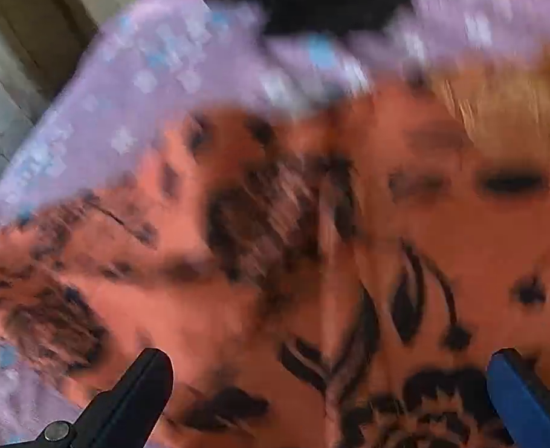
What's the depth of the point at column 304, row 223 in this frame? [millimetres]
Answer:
154 millimeters
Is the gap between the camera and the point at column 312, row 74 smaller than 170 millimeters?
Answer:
No
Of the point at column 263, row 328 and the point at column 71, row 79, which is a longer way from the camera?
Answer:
The point at column 71, row 79
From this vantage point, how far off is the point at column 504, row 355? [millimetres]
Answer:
86 millimeters
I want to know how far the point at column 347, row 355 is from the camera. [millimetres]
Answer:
120 millimeters
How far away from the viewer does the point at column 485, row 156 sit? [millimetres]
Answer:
137 millimeters
